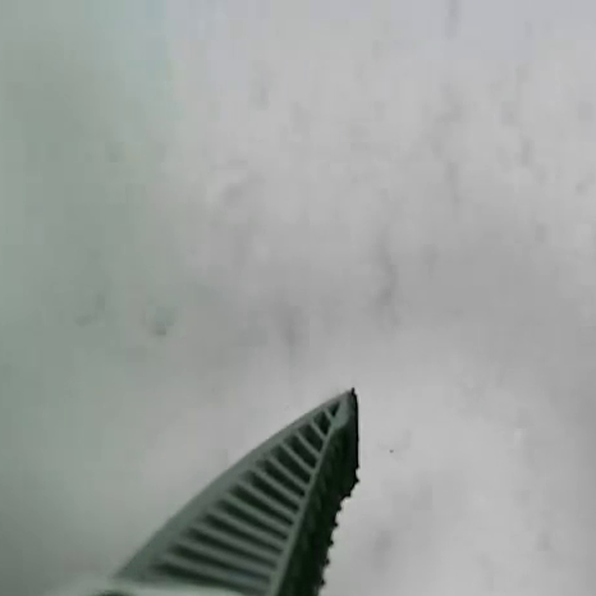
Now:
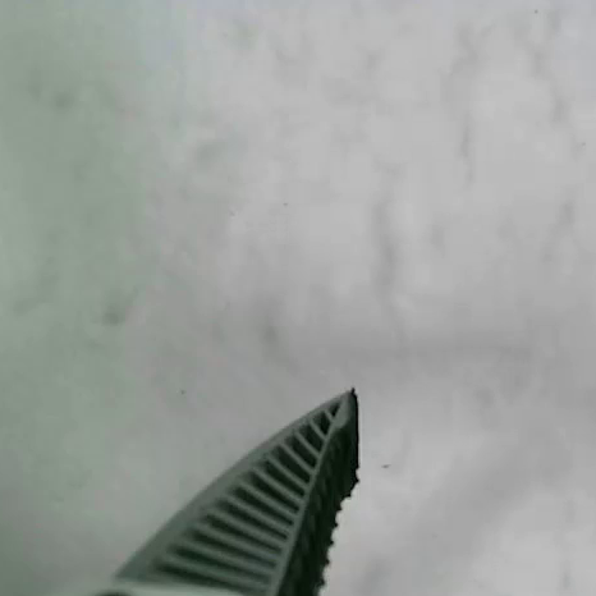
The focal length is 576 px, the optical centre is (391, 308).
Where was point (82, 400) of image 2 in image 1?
[128, 402]
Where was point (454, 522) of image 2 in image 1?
[447, 499]
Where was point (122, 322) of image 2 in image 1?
[162, 335]
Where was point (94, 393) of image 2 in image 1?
[138, 395]
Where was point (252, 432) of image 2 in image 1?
[274, 427]
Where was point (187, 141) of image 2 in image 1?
[216, 181]
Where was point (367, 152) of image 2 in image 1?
[368, 189]
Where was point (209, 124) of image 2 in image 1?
[234, 167]
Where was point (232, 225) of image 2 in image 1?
[255, 251]
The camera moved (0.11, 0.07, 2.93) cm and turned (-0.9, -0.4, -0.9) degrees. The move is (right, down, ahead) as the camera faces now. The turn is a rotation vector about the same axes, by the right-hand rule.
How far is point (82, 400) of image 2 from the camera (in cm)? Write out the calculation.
Match in image 1: (128, 402)
Lens distortion: small
Without the rotation = (128, 402) rotated by (0.9, 0.4, 0.9) degrees = (132, 388)
Shift in x = 132 - 82 = 50 px
Pixels from centre = 132 - 391 = -259 px
Depth = (focal length × move right - pixels from centre × move ahead) / shift = (576 × 0.11 - (-259) × 2.93) / 50 = (63.36 - (-758.87)) / 50 = 822.23 / 50 = 16.4 cm
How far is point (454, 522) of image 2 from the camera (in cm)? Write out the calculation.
Match in image 1: (447, 499)
Lens distortion: small
Without the rotation = (447, 499) rotated by (0.9, 0.4, 0.9) degrees = (448, 490)
Shift in y = 490 - 522 = -32 px
Pixels from centre = 490 - 308 = 182 px
Depth = (focal length × move down - pixels from centre × move ahead) / shift = (576 × 0.07 - 182 × 2.93) / (-32) = (40.32 - 533.26) / (-32) = -492.94 / (-32) = 15.4 cm
